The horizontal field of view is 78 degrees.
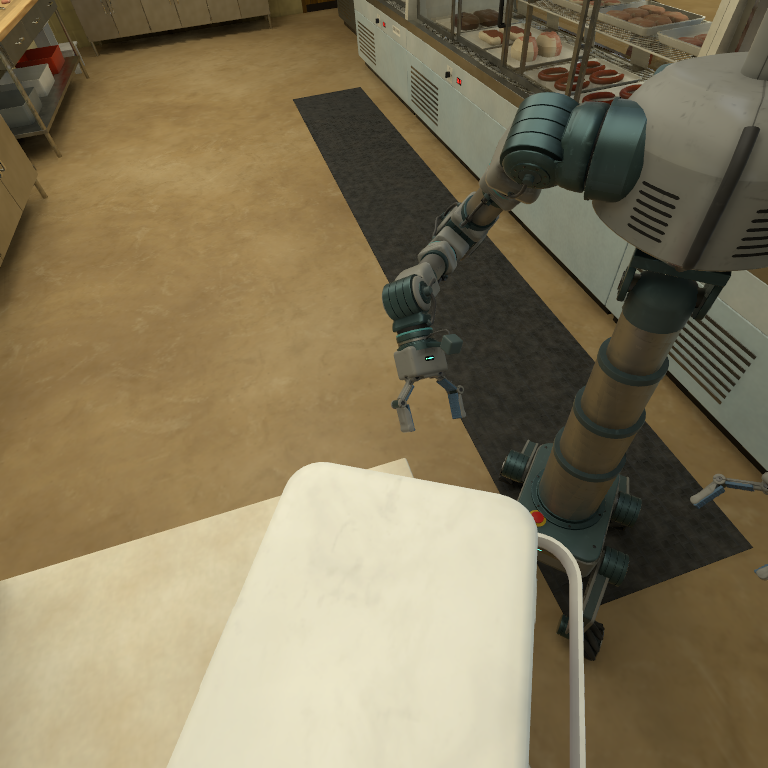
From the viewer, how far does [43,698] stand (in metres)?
0.67

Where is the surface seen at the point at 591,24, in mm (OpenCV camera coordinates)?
(889, -1541, 2024)

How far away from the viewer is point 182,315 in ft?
8.50

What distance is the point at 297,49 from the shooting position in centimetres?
581.6

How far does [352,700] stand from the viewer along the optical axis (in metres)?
0.35

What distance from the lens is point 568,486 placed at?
3.772ft

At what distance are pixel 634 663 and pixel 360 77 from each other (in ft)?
18.04

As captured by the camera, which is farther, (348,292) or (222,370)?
(348,292)

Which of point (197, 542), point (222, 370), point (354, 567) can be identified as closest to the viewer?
point (354, 567)

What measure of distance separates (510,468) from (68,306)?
263.2 cm

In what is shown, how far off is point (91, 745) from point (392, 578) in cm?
54.7

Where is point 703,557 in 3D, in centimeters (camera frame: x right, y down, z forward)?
(106.2, 57.7, 157.0)

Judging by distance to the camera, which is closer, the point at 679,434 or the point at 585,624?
the point at 585,624

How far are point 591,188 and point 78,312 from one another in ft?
9.39

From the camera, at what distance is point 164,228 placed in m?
3.21

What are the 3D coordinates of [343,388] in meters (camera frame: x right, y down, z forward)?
(-0.186, 0.021, 2.167)

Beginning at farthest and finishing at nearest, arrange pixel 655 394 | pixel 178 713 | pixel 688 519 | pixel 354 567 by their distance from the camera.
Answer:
1. pixel 655 394
2. pixel 688 519
3. pixel 178 713
4. pixel 354 567

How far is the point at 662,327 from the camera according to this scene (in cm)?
76.6

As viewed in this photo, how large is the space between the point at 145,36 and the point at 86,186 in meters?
4.64

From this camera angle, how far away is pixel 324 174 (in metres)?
3.58

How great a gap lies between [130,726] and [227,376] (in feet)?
5.75

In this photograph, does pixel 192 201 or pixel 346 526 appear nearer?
pixel 346 526

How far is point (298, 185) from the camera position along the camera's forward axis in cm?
349.0
